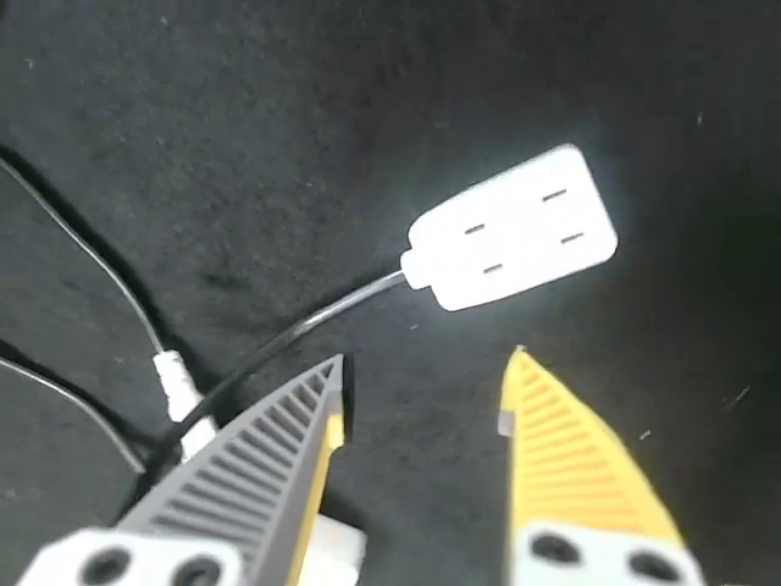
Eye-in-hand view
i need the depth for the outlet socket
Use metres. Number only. 0.143
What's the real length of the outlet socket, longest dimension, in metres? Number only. 0.056
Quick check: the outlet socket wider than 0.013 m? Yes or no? yes
